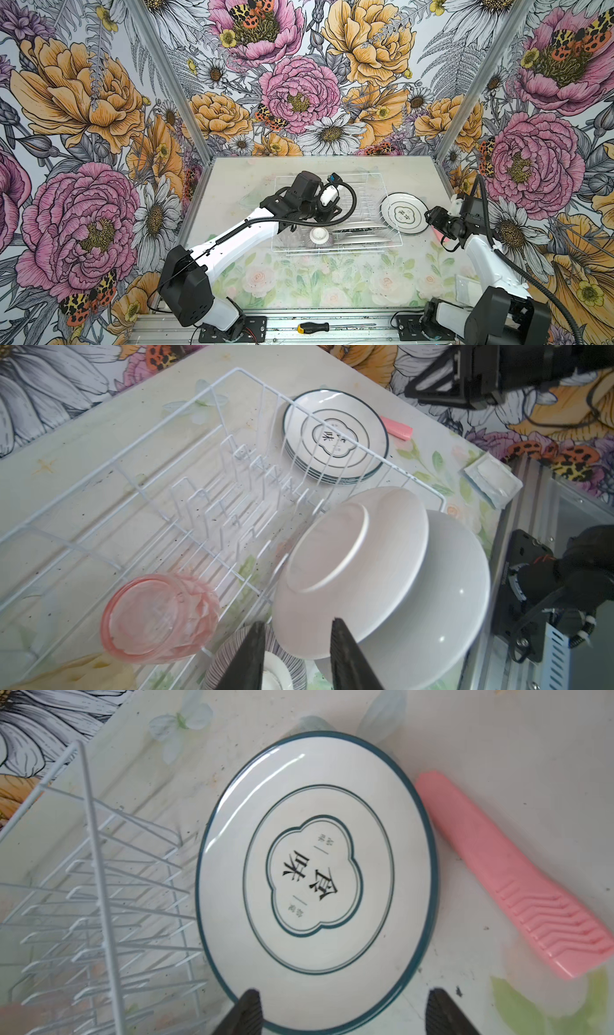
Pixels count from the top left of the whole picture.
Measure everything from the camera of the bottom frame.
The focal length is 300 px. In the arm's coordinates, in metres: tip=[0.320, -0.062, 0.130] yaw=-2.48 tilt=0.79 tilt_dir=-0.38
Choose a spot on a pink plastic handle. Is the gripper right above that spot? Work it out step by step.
Pink plastic handle: at (520, 876)
Where the gripper would land: (407, 957)
Error right in the picture ≈ 0.061 m
Error up in the picture ≈ 0.043 m
Picture right, in the arm's axes = (cos(yaw), sin(yaw)) = (cos(-2.48), sin(-2.48)) = (-0.789, -0.614)
Picture up, in the arm's axes = (-sin(yaw), cos(yaw)) = (0.614, -0.789)
Move = error right × picture right + error up × picture up = 0.061 × (-0.789, -0.614) + 0.043 × (0.614, -0.789) = (-0.022, -0.071) m
New position = tip + move = (0.320, -0.062) + (-0.022, -0.071) = (0.298, -0.133) m
Length of the move = √((-0.022)² + (-0.071)²) = 0.074 m
Lined up (within 0.02 m)? 0.074 ≥ 0.02, so no
